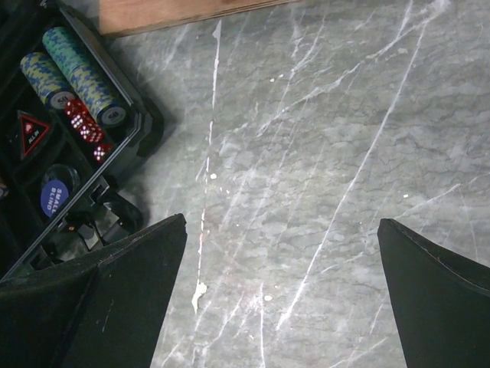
* **lateral correction for the red triangle marker at 35,128:** Left.
* **tool tip to the wooden board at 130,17 along axis:** 32.7 centimeters.
* **the red dice at 103,149 left-right relation to gripper:** Left.
* **the red dice at 103,149 distance along gripper axis:** 19.5 centimeters.
